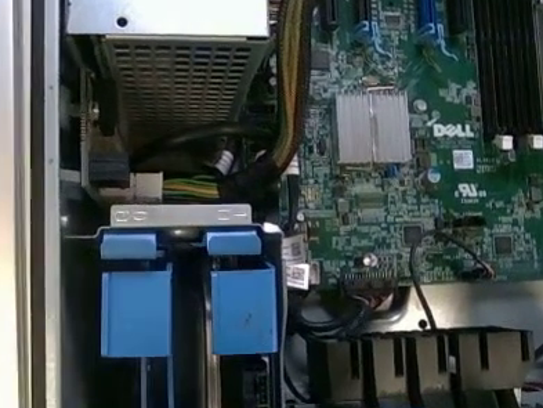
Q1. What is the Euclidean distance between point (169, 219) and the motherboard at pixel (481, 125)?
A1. 243 millimeters

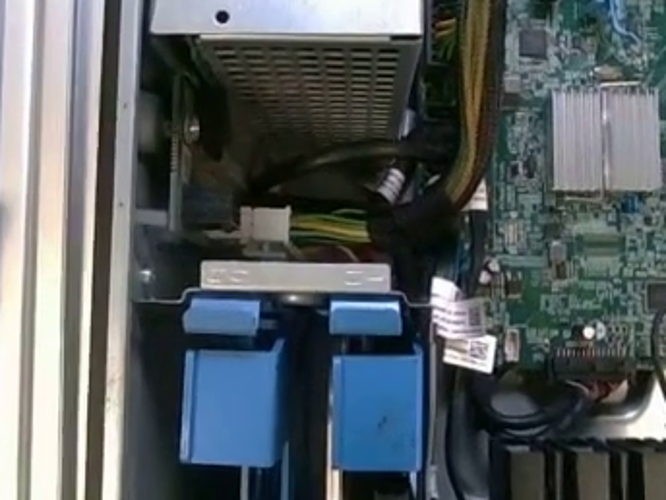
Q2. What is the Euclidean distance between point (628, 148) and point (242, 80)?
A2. 173 millimeters

